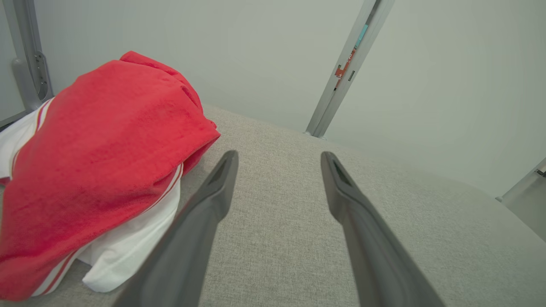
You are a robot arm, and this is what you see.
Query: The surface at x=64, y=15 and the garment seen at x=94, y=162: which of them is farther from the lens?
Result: The farther one is the surface at x=64, y=15.
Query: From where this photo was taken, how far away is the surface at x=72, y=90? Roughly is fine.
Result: About 18 centimetres.
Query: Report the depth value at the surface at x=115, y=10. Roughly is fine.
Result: Close to 60 centimetres.
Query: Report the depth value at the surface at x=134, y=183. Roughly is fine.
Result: 15 centimetres.
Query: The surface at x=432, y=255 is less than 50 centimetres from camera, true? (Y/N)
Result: Y
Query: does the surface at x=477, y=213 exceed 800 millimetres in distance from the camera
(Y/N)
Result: N
